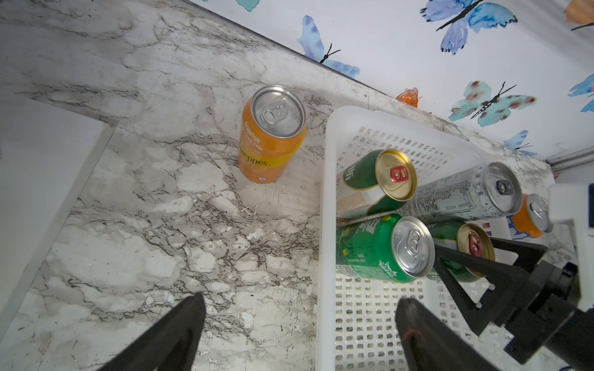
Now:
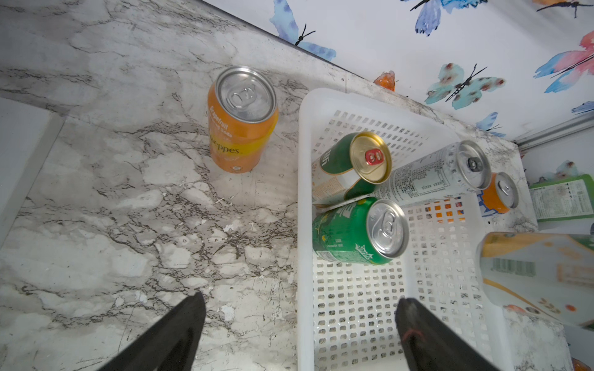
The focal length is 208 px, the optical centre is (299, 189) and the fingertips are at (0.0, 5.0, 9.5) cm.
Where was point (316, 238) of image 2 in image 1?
[337, 251]
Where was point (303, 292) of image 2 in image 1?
[325, 304]
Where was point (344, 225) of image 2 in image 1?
[367, 240]
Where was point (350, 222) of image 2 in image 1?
[373, 237]
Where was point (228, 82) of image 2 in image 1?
[262, 99]
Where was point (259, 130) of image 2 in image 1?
[288, 144]
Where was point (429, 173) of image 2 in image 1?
[454, 193]
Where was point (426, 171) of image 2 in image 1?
[450, 191]
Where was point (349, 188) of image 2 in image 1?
[373, 203]
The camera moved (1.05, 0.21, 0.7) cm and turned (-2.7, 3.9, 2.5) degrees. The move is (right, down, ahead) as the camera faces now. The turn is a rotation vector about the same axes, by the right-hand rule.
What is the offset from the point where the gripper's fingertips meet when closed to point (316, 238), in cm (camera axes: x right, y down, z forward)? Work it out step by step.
Match in image 1: (337, 251)
Lens distortion: small
Without the rotation = (337, 251) rotated by (2.7, -3.9, -2.5) degrees = (325, 239)
Disparity in x = 325 - 316 = 9 px, too small to triangulate
Estimated depth ≈ 26.5 cm
Right of the camera ≈ 2.2 cm
Down from the camera ≈ 5.9 cm
Offset = (right, down, depth) - fingertips = (2.2, 5.9, 26.5) - (0.0, 5.0, 9.5) = (2.2, 0.9, 17.0) cm
Is that point where the fingertips would close? no
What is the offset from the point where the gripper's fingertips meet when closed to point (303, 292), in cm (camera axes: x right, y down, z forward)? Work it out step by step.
Match in image 1: (325, 304)
Lens distortion: small
Without the rotation = (325, 304) rotated by (2.7, -3.9, -2.5) degrees = (315, 290)
Disparity in x = 315 - 303 = 12 px
Pixels from centre = 315 - 299 = 16 px
Depth = (focal length · move right - pixels from centre · move ahead) / disparity = (208 · 1.05 - 16 · 0.7) / 12 = (218.4 - 11.2) / 12 = 207.2 / 12 = 17.3 cm
Right of the camera ≈ 0.3 cm
Down from the camera ≈ 8.0 cm
Offset = (right, down, depth) - fingertips = (0.3, 8.0, 17.3) - (0.0, 5.0, 9.5) = (0.3, 3.0, 7.8) cm
Is that point where the fingertips would close? no
